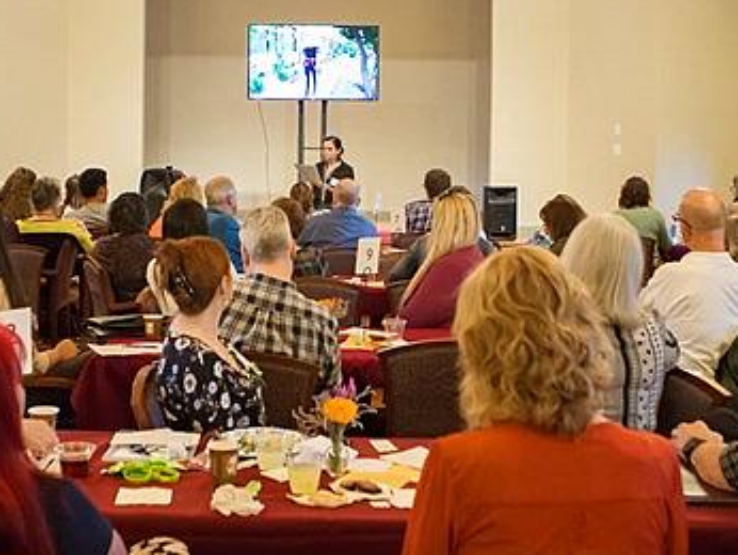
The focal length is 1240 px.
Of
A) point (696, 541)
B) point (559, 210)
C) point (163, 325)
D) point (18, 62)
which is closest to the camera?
point (696, 541)

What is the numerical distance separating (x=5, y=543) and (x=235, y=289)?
1.99 metres

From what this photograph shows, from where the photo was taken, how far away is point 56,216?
304 inches

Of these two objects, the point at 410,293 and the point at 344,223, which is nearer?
the point at 410,293

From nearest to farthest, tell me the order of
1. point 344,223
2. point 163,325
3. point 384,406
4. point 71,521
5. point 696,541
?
1. point 71,521
2. point 696,541
3. point 384,406
4. point 163,325
5. point 344,223

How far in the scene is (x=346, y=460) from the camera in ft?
9.68

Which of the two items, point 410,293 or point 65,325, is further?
point 65,325

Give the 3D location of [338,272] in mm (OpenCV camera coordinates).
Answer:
(-181, -35, 7187)

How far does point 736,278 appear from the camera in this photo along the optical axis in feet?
14.7

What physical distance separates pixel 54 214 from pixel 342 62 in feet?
17.6

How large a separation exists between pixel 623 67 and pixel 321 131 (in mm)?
3249

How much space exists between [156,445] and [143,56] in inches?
395

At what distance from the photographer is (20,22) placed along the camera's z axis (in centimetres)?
1207

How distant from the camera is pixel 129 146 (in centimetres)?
1228

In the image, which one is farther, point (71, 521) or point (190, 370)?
point (190, 370)

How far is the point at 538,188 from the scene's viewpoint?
492 inches

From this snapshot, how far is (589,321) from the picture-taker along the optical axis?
2.19 meters

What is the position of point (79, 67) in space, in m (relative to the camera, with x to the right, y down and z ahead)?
(-2.89, -2.10, 12.18)

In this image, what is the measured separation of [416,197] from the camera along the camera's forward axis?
13.7 metres

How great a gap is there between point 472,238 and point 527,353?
8.89 ft

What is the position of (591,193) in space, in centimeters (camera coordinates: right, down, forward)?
(223, -85, 1247)

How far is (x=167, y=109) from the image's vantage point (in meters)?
13.4

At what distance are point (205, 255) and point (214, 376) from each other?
0.32 meters
